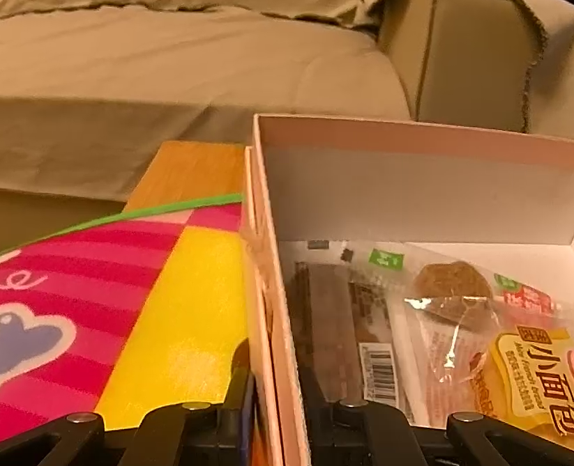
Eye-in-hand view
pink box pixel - (429,137)
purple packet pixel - Not in frame.
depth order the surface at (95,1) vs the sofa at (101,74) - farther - The surface at (95,1).
